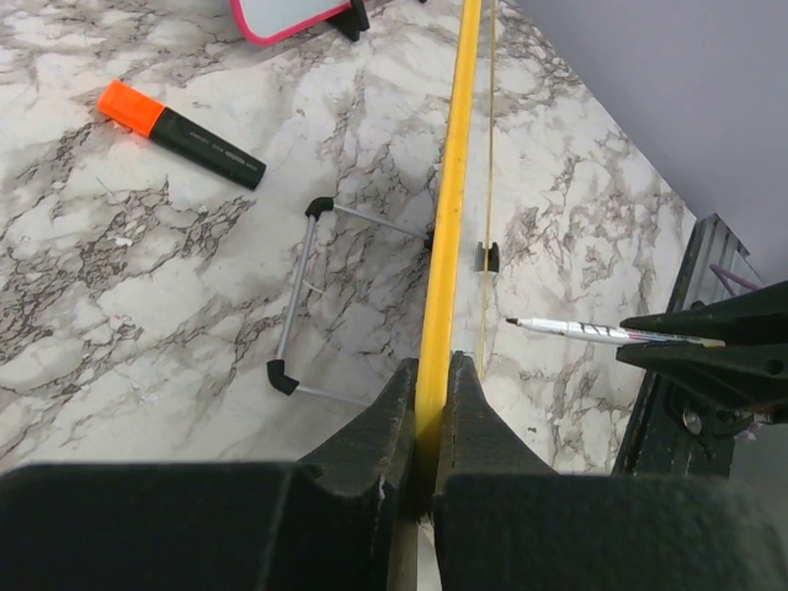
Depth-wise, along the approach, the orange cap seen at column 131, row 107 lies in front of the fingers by 23.3 centimeters.
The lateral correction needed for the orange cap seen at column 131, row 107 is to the left.
